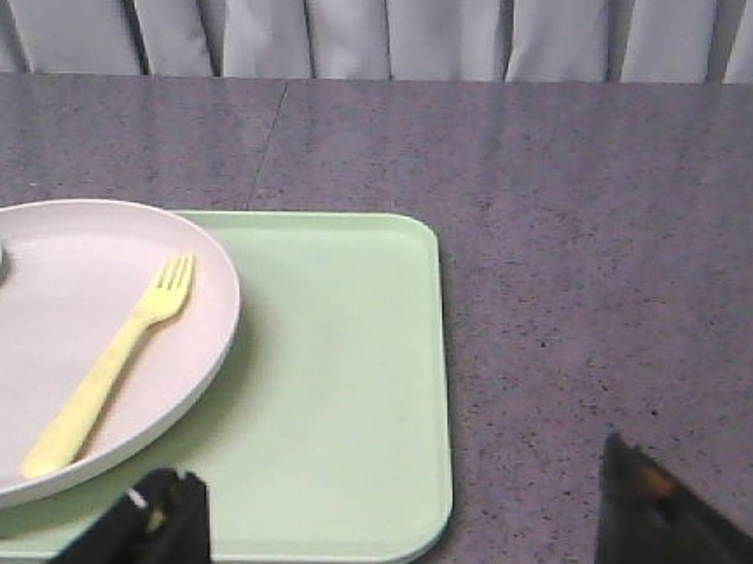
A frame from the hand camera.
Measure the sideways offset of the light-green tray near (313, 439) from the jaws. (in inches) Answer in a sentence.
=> To line the gripper up with the light-green tray near (313, 439), it needs to move 1.5in to the left.
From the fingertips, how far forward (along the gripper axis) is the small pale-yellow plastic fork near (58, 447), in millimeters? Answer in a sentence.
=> Along where the gripper points, the separation between its tips and the small pale-yellow plastic fork near (58, 447) is 249mm.
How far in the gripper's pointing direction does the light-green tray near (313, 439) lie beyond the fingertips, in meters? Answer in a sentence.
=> In the pointing direction, the distance still to close between the jaws and the light-green tray near (313, 439) is 0.262m.
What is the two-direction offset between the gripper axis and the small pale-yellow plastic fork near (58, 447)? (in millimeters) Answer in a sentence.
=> The sideways and vertical offset from the gripper's axis to the small pale-yellow plastic fork near (58, 447) is 153mm to the left and 138mm down.
